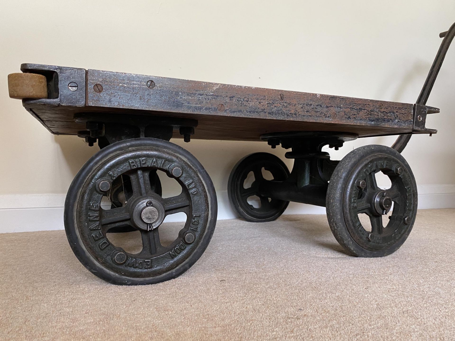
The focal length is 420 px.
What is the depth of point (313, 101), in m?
0.69
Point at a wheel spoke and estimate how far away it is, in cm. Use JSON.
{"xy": [114, 218], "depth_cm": 62.6}
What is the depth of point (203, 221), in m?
0.66
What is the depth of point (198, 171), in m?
0.66
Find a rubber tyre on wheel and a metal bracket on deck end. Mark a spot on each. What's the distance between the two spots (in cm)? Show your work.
Rubber tyre on wheel: pixel (98, 224), depth ≈ 60.9 cm
Metal bracket on deck end: pixel (59, 84), depth ≈ 55.9 cm
Difference across the image ≈ 19.5 cm
Depth difference = 60.9 - 55.9 = 5.0 cm
Distance = sqrt(difference across the image^2 + depth difference^2) = sqrt(19.5^2 + 5.0^2) = 20.1 cm
